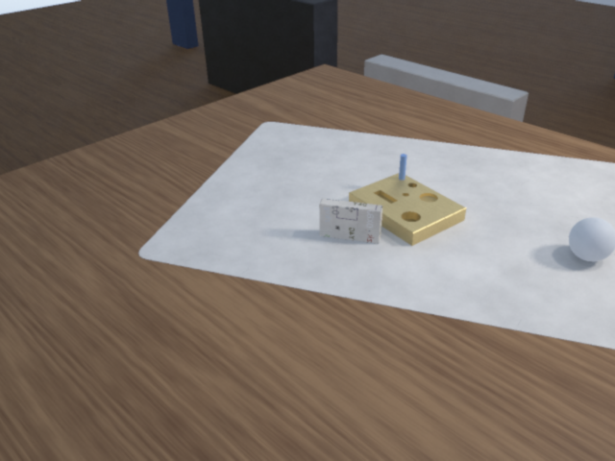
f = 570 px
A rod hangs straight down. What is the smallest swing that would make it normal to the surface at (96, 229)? 0°
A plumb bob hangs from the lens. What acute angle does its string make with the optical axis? 56°
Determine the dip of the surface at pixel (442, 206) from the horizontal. 1°
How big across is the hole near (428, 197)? 2 centimetres
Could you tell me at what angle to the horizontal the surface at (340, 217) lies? 90°
